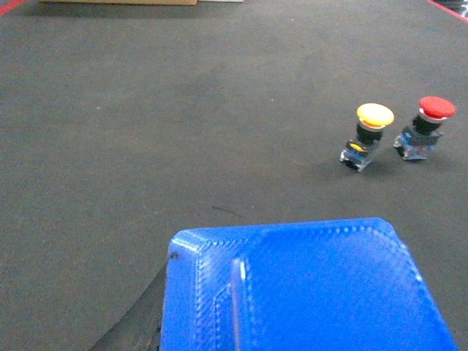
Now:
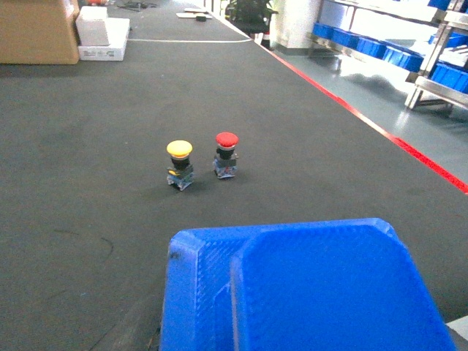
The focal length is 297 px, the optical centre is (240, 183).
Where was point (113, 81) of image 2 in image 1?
[239, 25]
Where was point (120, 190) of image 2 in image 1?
[280, 162]
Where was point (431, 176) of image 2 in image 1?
out of view
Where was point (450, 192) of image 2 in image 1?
out of view
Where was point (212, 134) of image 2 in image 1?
[376, 98]
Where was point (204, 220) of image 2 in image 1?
[402, 219]
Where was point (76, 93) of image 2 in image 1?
[202, 37]
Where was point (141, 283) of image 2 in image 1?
hidden
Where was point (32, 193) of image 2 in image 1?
[178, 154]
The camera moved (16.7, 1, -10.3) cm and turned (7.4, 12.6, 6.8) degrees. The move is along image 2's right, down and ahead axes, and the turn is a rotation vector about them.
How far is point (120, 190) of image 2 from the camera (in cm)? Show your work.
Match in image 1: (280, 162)
Lens distortion: small
With the camera's turn undone = (280, 162) rotated by (-7.4, -12.6, -6.8) degrees = (214, 200)
Parallax in x = 214 - 120 = 94 px
Pixels from centre = 214 - 240 = -26 px
Depth = (focal length * move right - pixels from centre * move ahead) / parallax = (297 * 16.7 - (-26) * (-10.3)) / 94 = (4959.9 - 267.8) / 94 = 4692.1 / 94 = 49.9 cm
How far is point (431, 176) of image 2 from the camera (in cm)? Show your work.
Match in image 1: out of view, so can't triangulate
Depth by eye ≈ 61.7 cm
